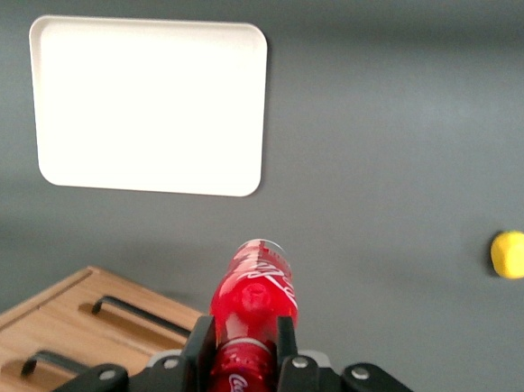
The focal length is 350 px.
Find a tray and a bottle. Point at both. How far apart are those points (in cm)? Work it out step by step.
Tray: at (150, 103), depth ≈ 56.5 cm
Bottle: at (250, 338), depth ≈ 14.9 cm
Difference across the image ≈ 29.7 cm
Depth difference = 56.5 - 14.9 = 41.6 cm
Straight-line distance = √(difference across the image² + depth difference²) = √(29.7² + 41.6²) = 51.1 cm
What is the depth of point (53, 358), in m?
0.386
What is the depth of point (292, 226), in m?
0.598
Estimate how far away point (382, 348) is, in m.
0.638
